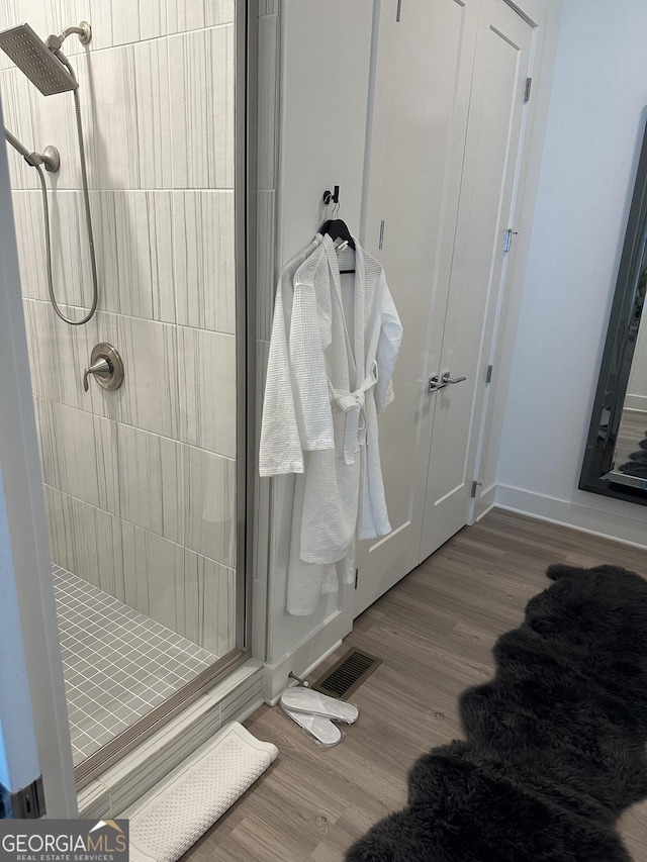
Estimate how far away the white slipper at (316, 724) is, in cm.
189.0
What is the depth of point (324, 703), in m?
1.963
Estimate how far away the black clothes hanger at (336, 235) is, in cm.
169.4
